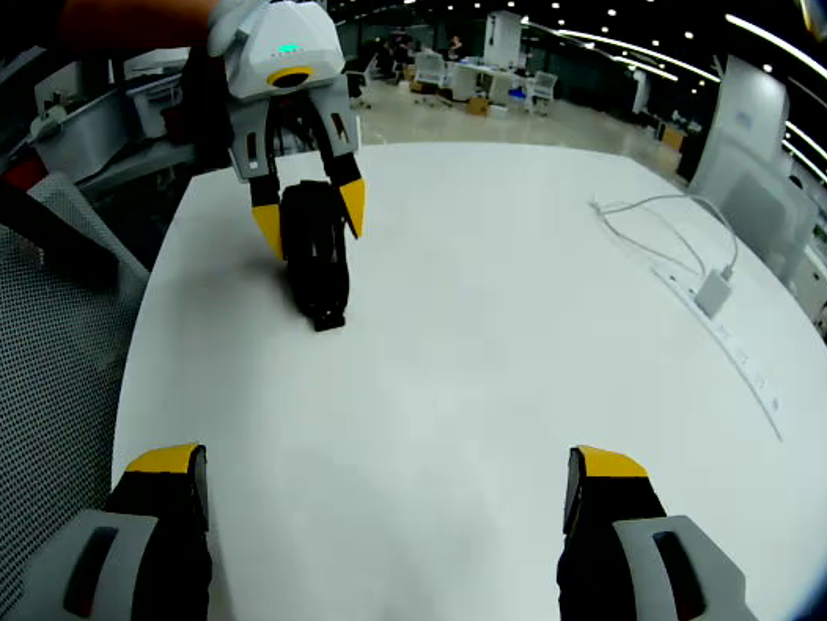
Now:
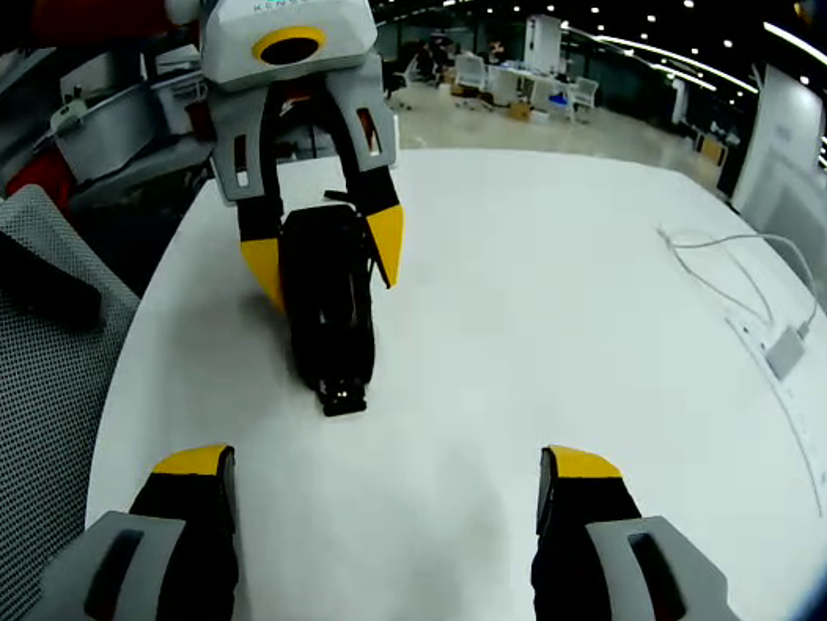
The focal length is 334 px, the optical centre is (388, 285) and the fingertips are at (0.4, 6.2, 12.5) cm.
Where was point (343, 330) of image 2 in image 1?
[327, 265]
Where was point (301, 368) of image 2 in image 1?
[294, 294]
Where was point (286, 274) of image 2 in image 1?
[284, 228]
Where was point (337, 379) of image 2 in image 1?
[322, 303]
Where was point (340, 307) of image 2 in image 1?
[326, 245]
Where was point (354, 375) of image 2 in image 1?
[335, 300]
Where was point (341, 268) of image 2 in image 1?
[327, 218]
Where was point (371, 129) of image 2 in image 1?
[341, 128]
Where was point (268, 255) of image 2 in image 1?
[271, 215]
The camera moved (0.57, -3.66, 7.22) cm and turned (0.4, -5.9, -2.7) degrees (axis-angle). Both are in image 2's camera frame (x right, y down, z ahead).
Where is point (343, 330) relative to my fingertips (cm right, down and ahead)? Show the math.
In image 1: (327, 265)
Lens distortion: small
Corrected for the turn = (327, 265) rotated by (-0.4, 5.9, 2.7) degrees = (363, 266)
Shift in y = 266 - 330 = -64 px
Pixels from centre = 266 - 285 = -19 px
Depth = (focal length * move down - pixels from centre * move ahead) / shift = (334 * (-3.66) - (-19) * 7.22) / (-64) = (-1222.44 - (-137.18)) / (-64) = -1085.26 / (-64) = 17.0 cm
Right of the camera = (x - centre x) * depth / focal length = (343 - 388) * 17.0 / 334 = -2.3 cm
Down from the camera = (y - centre y) * depth / focal length = (330 - 285) * 17.0 / 334 = 2.3 cm
From the fingertips = (right, down, depth) - fingertips = (-2.3, 2.3, 17.0) - (0.4, 6.2, 12.5) = (-2.7, -3.9, 4.5) cm
If I closed now, would that point be between the fingertips? no
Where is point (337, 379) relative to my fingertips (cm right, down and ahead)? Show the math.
In image 1: (322, 303)
Lens distortion: small
Corrected for the turn = (322, 303) rotated by (-0.4, 5.9, 2.7) degrees = (356, 303)
Shift in y = 303 - 379 = -76 px
Pixels from centre = 303 - 285 = 18 px
Depth = (focal length * move down - pixels from centre * move ahead) / shift = (334 * (-3.66) - 18 * 7.22) / (-76) = (-1222.44 - 129.96) / (-76) = -1352.4 / (-76) = 17.8 cm
Right of the camera ~ -2.8 cm
Down from the camera ~ 5.2 cm
From the fingertips = (right, down, depth) - fingertips = (-2.8, 5.2, 17.8) - (0.4, 6.2, 12.5) = (-3.2, -1.0, 5.3) cm
If I closed now, would that point be between the fingertips? no
